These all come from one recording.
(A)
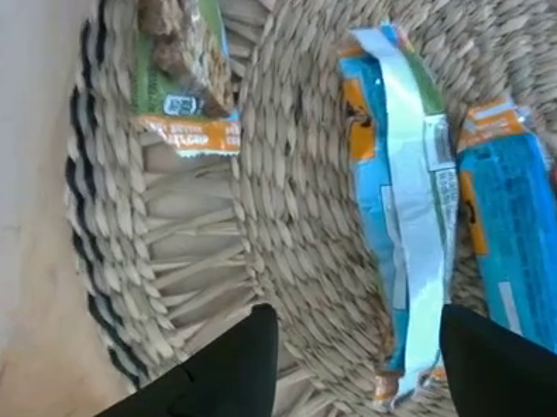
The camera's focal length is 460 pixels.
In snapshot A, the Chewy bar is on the left.
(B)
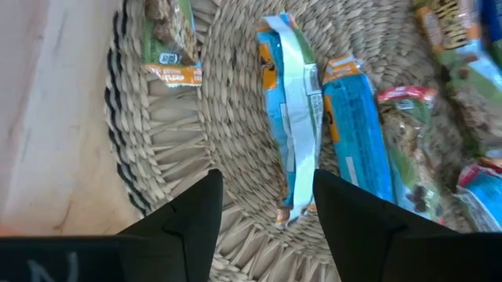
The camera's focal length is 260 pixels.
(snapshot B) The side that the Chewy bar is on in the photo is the left.
